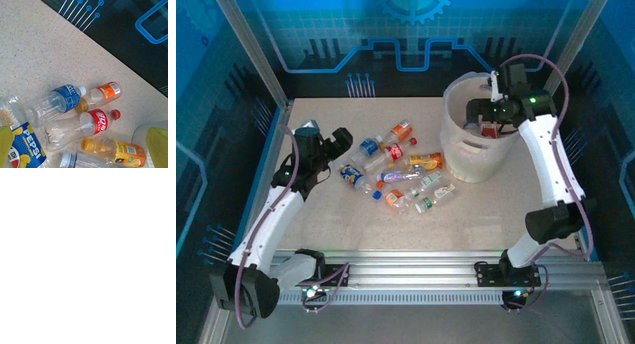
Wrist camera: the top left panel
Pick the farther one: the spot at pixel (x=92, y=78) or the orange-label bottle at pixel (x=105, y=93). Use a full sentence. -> Between the spot at pixel (x=92, y=78) and the orange-label bottle at pixel (x=105, y=93), the one lying at greater depth is the spot at pixel (x=92, y=78).
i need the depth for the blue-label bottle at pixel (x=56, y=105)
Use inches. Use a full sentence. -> Looking through the camera, the blue-label bottle at pixel (x=56, y=105) is about 11.4 inches away.
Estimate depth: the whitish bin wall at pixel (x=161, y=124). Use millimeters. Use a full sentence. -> From the lens, the whitish bin wall at pixel (x=161, y=124) is about 447 millimeters away.
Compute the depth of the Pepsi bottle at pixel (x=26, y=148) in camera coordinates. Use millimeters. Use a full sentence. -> Looking through the camera, the Pepsi bottle at pixel (x=26, y=148) is about 225 millimeters away.
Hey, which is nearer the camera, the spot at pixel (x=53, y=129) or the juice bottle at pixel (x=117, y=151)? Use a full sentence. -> Between the spot at pixel (x=53, y=129) and the juice bottle at pixel (x=117, y=151), the lens is nearest to the spot at pixel (x=53, y=129).
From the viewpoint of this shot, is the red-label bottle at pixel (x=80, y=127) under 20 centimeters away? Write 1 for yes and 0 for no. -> 0
